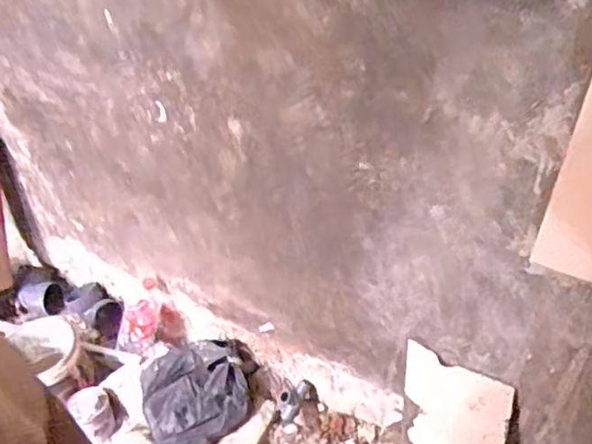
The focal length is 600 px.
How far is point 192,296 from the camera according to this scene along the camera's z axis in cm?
148.5

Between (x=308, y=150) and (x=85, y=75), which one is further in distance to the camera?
(x=85, y=75)

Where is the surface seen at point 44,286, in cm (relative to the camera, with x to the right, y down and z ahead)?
(-71.0, 18.7, 178.2)

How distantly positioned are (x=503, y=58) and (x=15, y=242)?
1468 mm

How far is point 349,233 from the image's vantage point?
1.057 metres

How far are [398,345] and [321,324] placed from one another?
18.0 centimetres

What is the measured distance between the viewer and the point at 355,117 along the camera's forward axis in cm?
91.0

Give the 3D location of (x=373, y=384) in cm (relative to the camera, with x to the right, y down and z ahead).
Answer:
(17.6, 36.3, 131.9)

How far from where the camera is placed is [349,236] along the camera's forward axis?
106.3 centimetres

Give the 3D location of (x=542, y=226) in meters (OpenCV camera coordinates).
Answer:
(0.355, 0.007, 0.834)

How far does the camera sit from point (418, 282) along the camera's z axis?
1.034 m

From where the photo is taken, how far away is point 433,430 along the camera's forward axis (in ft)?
3.973

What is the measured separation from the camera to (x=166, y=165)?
1.216 m

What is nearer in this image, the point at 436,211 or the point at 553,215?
the point at 553,215

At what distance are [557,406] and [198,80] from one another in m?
0.869

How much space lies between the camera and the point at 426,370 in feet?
3.800

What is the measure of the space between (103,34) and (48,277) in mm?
903

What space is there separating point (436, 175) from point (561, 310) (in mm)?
292

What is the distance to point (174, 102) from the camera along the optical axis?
3.672 ft

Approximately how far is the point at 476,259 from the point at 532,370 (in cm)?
25.7

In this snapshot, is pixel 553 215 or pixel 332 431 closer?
pixel 553 215

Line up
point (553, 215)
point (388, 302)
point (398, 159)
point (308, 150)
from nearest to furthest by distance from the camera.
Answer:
point (553, 215)
point (398, 159)
point (308, 150)
point (388, 302)

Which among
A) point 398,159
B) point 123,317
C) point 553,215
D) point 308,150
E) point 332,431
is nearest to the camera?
point 553,215
